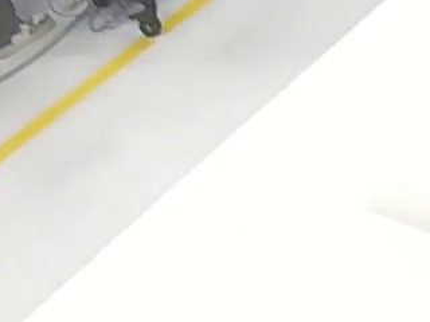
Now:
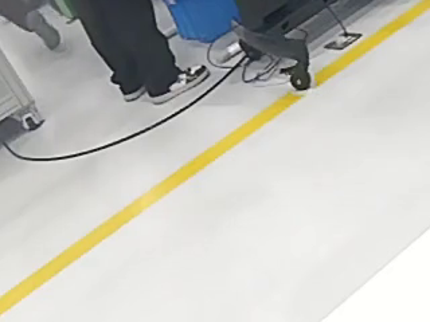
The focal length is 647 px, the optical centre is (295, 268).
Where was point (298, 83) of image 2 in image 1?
[148, 30]
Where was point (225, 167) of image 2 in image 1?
[74, 121]
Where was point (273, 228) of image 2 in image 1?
[126, 182]
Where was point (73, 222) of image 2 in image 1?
out of view
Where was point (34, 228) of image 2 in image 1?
out of view
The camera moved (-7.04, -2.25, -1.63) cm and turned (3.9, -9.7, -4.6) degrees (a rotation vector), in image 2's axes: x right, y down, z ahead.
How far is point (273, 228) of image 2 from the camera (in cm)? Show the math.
Match in image 1: (126, 182)
Lens distortion: small
With the camera's turn undone = (126, 182) rotated by (-3.9, 9.7, 4.6) degrees = (245, 220)
Parallax in x = 245 - 273 = -28 px
Pixels from centre = 245 - 295 = -50 px
Depth = (focal length * move right - pixels from centre * move ahead) / parallax = (647 * (-7.04) - (-50) * (-1.63)) / (-28) = (-4554.88 - 81.5) / (-28) = -4636.38 / (-28) = 165.6 cm
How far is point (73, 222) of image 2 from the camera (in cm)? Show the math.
Match in image 1: out of view, so can't triangulate
Depth by eye ~ 205.3 cm
